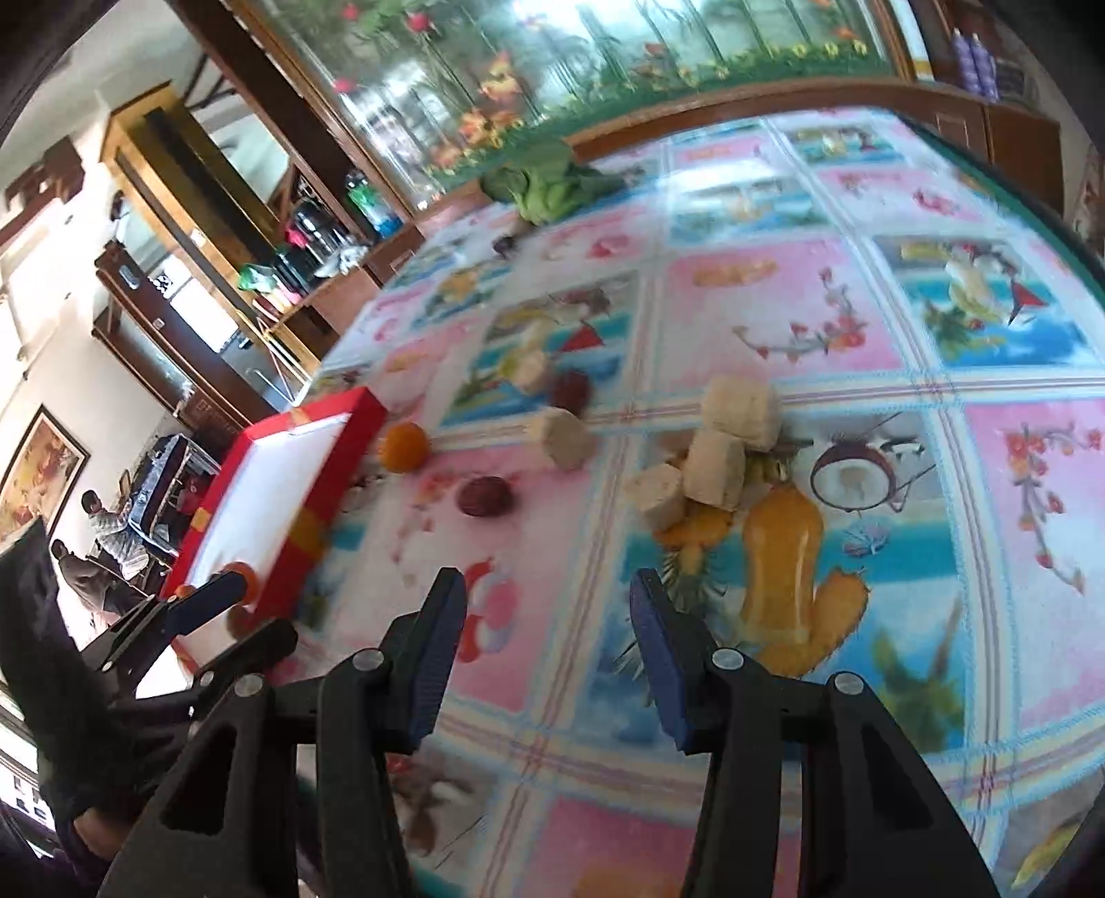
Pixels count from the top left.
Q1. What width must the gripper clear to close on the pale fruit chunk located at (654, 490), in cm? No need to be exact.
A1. 2 centimeters

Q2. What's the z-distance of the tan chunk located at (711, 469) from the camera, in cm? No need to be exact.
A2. 13 centimeters

